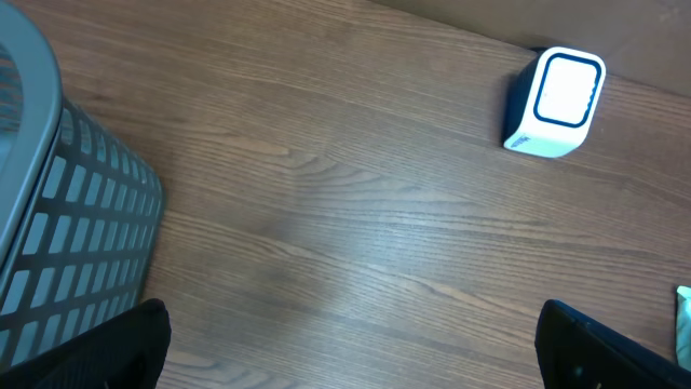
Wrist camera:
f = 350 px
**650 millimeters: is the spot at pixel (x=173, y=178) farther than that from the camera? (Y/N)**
N.

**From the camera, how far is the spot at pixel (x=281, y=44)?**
That's 49.9 centimeters.

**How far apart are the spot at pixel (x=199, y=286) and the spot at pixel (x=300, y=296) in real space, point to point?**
Straight line: 12.9 centimeters.

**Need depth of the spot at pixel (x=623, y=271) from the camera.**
Close to 49.0 centimeters.

